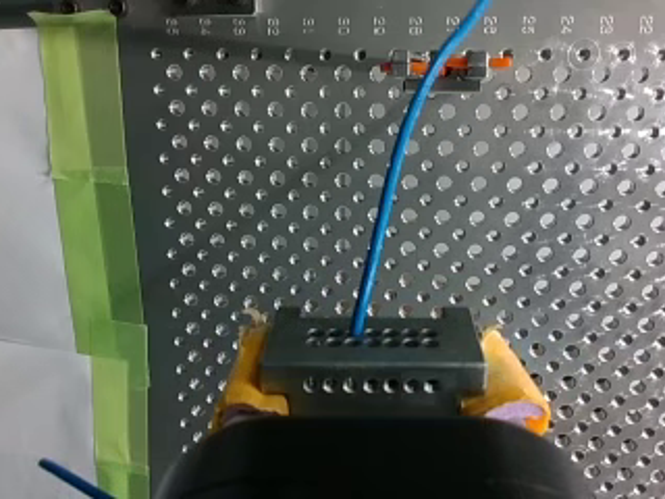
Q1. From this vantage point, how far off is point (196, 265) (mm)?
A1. 403 millimeters

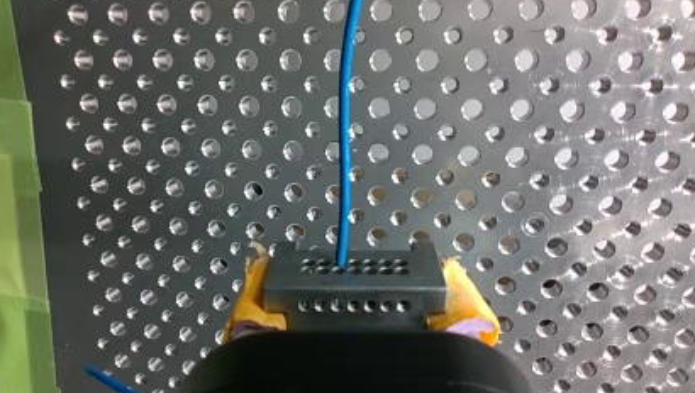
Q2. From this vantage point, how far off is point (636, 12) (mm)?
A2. 203 millimeters

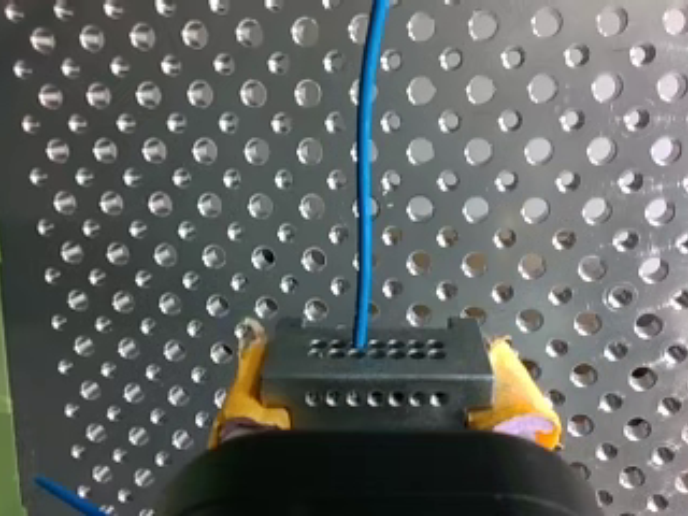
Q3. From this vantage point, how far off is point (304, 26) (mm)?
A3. 225 millimeters

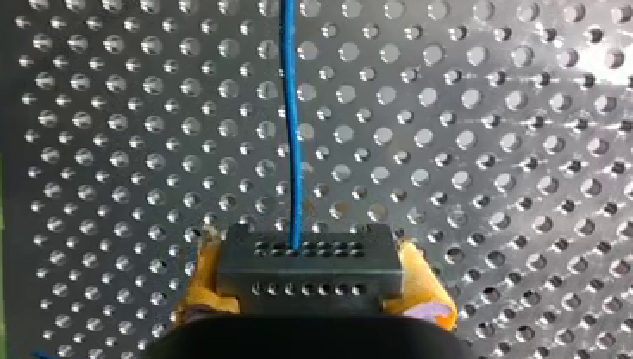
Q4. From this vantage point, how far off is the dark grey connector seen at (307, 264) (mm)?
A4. 115 millimeters

